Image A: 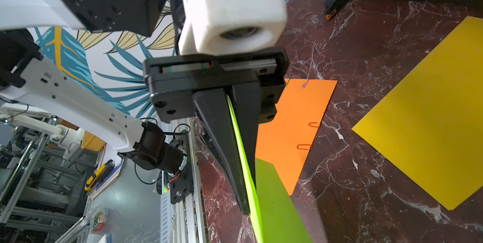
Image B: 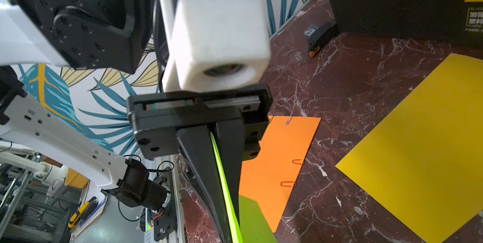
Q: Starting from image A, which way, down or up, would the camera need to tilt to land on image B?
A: Up.
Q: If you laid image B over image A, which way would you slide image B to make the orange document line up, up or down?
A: Up.
